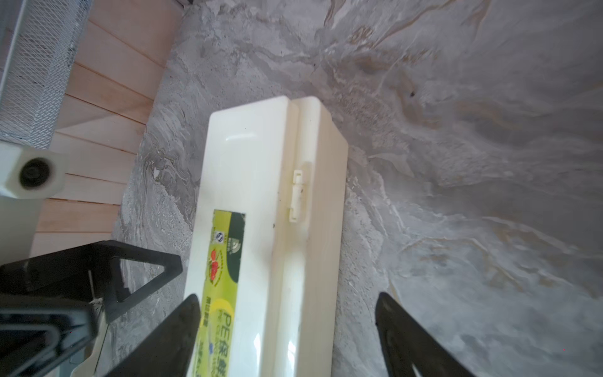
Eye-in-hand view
Find the gripper-frame vertical offset from the pointing axis to the yellow-green label at column 214, row 335. In cm, please. -> Down: 4.9 cm
Would you say the yellow-green label at column 214, row 335 is left or right of the gripper? -> Left
How far past the fingertips, in the pointing direction, is the yellow-green label at column 214, row 335? In cm, please. -> 1.6 cm
